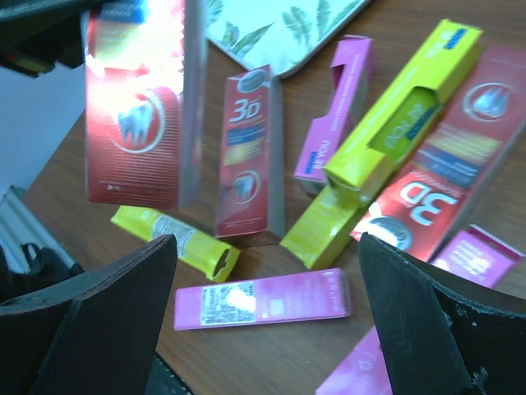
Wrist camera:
Q: Sideways, where's the pink box at pixel (313,295) compared to the fingertips? Roughly is fine.
A: Right 4 cm.
Q: Which way should I jog the tool to line it up with the pink carton at pixel (351,67), left or right?
A: Right.
Q: Lateral offset, tool tip to the yellow-green carton at pixel (380,143)? Roughly is fine.
A: Right 8 cm.
Q: Quick check: fingertips to the pink carton at pixel (351,67), along the approach axis, how far? Roughly is fine.
A: 22 cm.
